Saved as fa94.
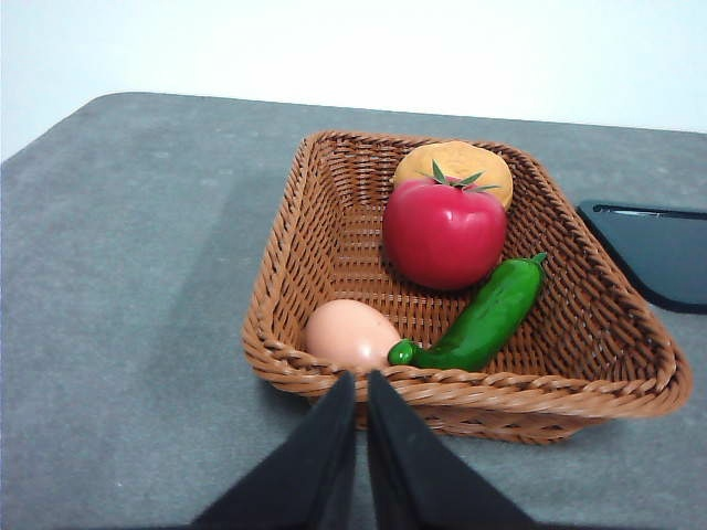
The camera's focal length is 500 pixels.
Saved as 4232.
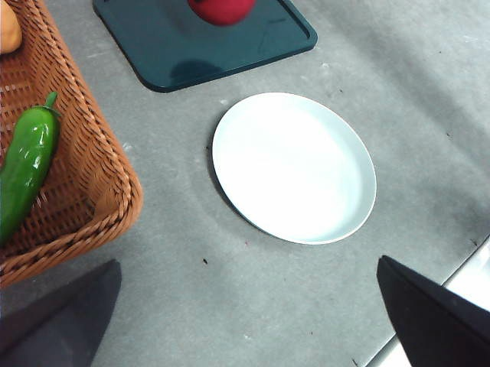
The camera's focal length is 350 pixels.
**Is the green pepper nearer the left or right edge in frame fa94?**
right

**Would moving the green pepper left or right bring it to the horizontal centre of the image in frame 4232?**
right

